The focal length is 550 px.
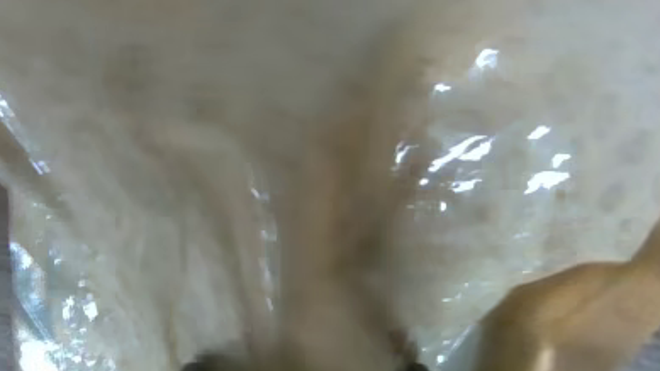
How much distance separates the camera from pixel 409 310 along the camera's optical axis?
100mm

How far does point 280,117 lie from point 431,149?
0.028 metres

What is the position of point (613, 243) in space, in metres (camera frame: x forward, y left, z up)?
(0.100, -0.050, -0.010)

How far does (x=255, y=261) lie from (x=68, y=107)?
0.047 meters

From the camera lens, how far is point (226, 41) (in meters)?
0.100

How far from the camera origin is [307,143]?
0.331 feet

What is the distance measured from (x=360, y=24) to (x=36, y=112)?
0.064 meters

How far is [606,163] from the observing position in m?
0.098

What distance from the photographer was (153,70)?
0.102 metres

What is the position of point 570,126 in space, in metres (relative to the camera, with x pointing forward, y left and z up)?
(0.098, -0.042, 0.010)

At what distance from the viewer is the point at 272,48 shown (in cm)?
10.0

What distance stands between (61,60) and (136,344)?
0.057 meters

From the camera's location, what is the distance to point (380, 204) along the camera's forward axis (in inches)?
3.94

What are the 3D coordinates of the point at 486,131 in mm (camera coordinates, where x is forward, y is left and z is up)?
(98, -27, 9)

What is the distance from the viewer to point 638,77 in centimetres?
9.6

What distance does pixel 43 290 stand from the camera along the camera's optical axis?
110 millimetres

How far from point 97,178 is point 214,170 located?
2.4 cm

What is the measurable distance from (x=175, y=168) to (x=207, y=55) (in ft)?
0.072
